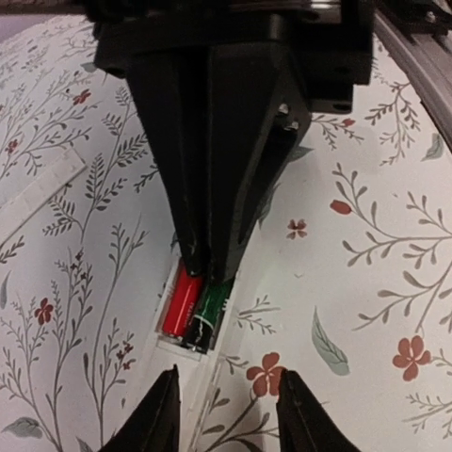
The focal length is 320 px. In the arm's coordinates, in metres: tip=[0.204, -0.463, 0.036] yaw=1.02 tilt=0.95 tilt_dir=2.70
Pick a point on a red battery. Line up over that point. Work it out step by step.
Red battery: at (188, 286)
Going straight down, the gripper lands at: (242, 383)
Error right in the image: about -0.018 m
Error up in the image: about 0.037 m
Image right, in the arm's axes = (cos(yaw), sin(yaw)) = (cos(1.02), sin(1.02)) = (0.523, 0.852)
Image up, in the arm's axes = (-sin(yaw), cos(yaw)) = (-0.852, 0.523)
Move = error right * image right + error up * image up = -0.018 * (0.523, 0.852) + 0.037 * (-0.852, 0.523) = (-0.041, 0.004) m
Goal = tip + move = (0.204, -0.463) + (-0.041, 0.004) = (0.163, -0.459) m
Distance to move = sqrt((-0.041)^2 + 0.004^2) = 0.041 m
Lined up before the move (within 0.02 m)? 0.041 >= 0.02, so no
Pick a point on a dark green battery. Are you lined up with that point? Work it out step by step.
Dark green battery: at (205, 319)
Going straight down, the gripper lands at: (242, 383)
Error right in the image: about -0.012 m
Error up in the image: about 0.025 m
Image right, in the arm's axes = (cos(yaw), sin(yaw)) = (cos(1.02), sin(1.02)) = (0.523, 0.852)
Image up, in the arm's axes = (-sin(yaw), cos(yaw)) = (-0.852, 0.523)
Move = error right * image right + error up * image up = -0.012 * (0.523, 0.852) + 0.025 * (-0.852, 0.523) = (-0.028, 0.003) m
Goal = tip + move = (0.204, -0.463) + (-0.028, 0.003) = (0.176, -0.460) m
Distance to move = sqrt((-0.028)^2 + 0.003^2) = 0.028 m
Lined up (within 0.02 m)? 0.028 >= 0.02, so no
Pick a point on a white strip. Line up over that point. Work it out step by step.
White strip: at (19, 209)
Going straight down, the gripper lands at: (242, 383)
Error right in the image: about -0.152 m
Error up in the image: about 0.099 m
Image right, in the arm's axes = (cos(yaw), sin(yaw)) = (cos(1.02), sin(1.02)) = (0.523, 0.852)
Image up, in the arm's axes = (-sin(yaw), cos(yaw)) = (-0.852, 0.523)
Move = error right * image right + error up * image up = -0.152 * (0.523, 0.852) + 0.099 * (-0.852, 0.523) = (-0.164, -0.078) m
Goal = tip + move = (0.204, -0.463) + (-0.164, -0.078) = (0.040, -0.541) m
Distance to move = sqrt((-0.164)^2 + (-0.078)^2) = 0.182 m
Lined up before the move (within 0.02 m)? 0.182 >= 0.02, so no
